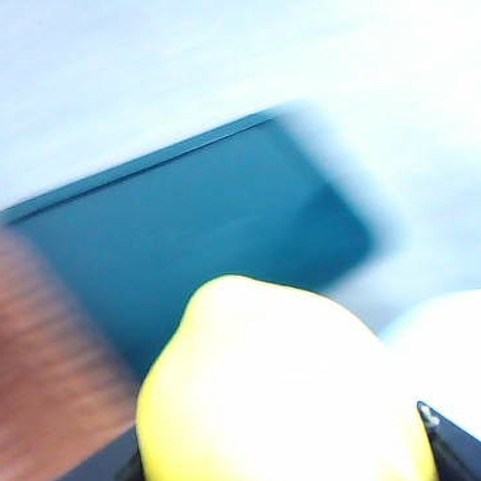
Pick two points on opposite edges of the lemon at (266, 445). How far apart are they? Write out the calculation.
Physical size ≈ 4.7 cm
Edges: (140, 445), (428, 445)
Size in the image = 428 - 140 = 288 px
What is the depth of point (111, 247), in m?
0.407
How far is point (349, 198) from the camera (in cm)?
50.9
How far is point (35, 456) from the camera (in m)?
0.325
